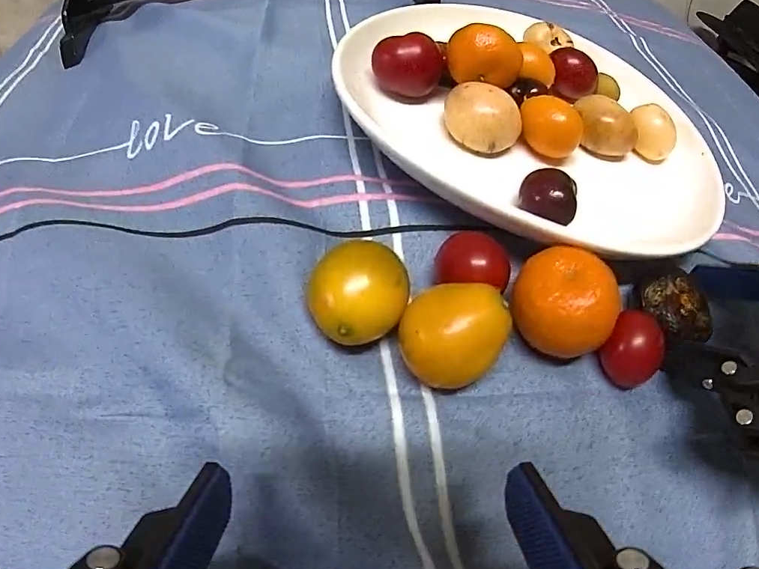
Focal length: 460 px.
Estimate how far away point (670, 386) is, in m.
0.18
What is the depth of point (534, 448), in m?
0.17
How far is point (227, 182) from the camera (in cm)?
20.8
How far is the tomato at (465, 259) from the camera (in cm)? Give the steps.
Real size ≈ 3.1 cm
Endpoints: (436, 255), (510, 265)
Size in pixels = √((510 − 436)² + (265 − 255)²) = 75 px
Distance from the camera = focal length × real size / size in pixels = 460 × 3.1 / 75 = 19.0 cm
